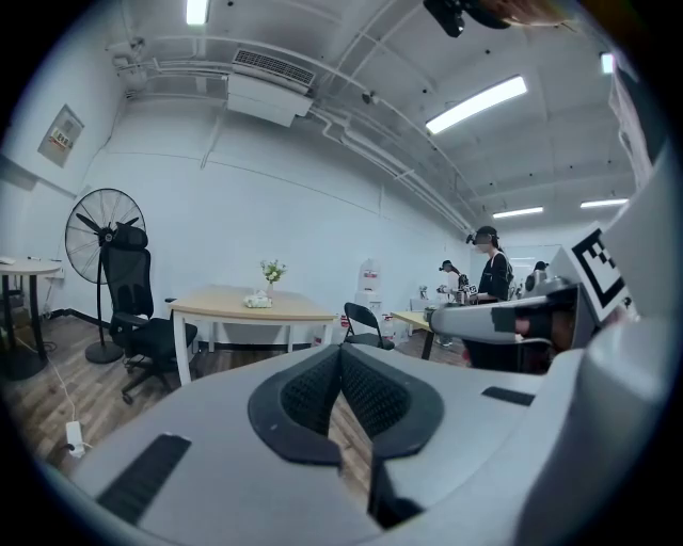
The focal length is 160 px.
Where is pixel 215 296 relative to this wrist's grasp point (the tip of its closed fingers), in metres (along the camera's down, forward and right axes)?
(0.135, 0.827, -0.874)

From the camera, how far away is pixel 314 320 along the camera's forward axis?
98.4 cm

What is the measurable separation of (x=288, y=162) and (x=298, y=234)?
97.7 centimetres

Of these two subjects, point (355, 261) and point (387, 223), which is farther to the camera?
point (387, 223)

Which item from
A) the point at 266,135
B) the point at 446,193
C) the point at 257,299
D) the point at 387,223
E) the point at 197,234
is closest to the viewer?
the point at 257,299

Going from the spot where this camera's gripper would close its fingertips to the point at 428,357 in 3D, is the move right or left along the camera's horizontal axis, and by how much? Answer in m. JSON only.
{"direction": "right", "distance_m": 0.843}

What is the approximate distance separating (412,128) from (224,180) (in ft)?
10.074

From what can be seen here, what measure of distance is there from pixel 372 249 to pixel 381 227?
426 millimetres

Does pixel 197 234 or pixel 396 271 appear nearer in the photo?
pixel 197 234

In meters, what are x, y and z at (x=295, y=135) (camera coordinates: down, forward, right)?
(-1.886, 1.833, -0.642)

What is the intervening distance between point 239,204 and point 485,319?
2.066 meters

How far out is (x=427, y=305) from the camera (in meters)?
2.850

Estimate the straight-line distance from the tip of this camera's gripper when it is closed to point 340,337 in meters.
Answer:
1.794

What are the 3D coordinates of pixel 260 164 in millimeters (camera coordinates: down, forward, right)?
(-1284, 1641, -974)

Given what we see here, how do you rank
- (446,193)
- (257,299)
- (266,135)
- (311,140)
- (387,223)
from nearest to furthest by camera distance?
(257,299) < (266,135) < (311,140) < (387,223) < (446,193)

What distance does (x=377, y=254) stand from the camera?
2.545 metres

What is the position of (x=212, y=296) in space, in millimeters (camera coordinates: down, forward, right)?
(188, 927, -876)

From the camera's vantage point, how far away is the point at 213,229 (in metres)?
1.430

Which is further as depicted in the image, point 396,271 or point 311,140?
point 396,271

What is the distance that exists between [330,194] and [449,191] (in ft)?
10.758

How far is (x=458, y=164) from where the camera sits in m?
2.696

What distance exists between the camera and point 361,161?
2.405 metres

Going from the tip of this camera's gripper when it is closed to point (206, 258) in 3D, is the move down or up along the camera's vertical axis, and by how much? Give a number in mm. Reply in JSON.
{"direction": "up", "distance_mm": 170}

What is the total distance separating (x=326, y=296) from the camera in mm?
2096

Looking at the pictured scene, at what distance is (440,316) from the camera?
5.18 inches

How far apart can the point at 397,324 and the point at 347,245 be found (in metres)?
1.453

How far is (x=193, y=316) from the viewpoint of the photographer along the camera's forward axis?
63.6 cm
